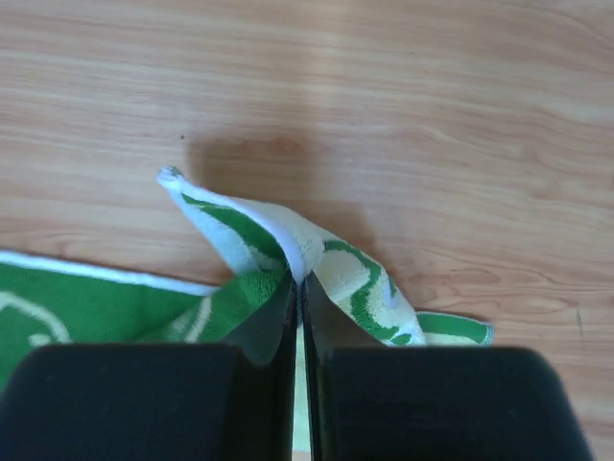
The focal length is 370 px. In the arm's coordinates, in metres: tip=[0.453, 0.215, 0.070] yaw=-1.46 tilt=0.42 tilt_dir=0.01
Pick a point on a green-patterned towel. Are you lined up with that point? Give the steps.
Green-patterned towel: at (54, 302)
Going straight down, the gripper lands at: (296, 226)
Offset right in the image ~ -0.138 m
Offset up in the image ~ -0.043 m
Image right, in the arm's axes = (cos(yaw), sin(yaw)) = (cos(-1.46), sin(-1.46)) = (0.111, -0.994)
Image up, in the arm's axes = (-sin(yaw), cos(yaw)) = (0.994, 0.111)
Move = offset right * image right + offset up * image up = -0.138 * (0.111, -0.994) + (-0.043) * (0.994, 0.111) = (-0.058, 0.132) m
Target = tip + move = (0.453, 0.215) + (-0.058, 0.132) = (0.395, 0.347) m
Length of the move = sqrt((-0.058)**2 + 0.132**2) = 0.144 m
Lined up (within 0.02 m)? 0.144 >= 0.02, so no
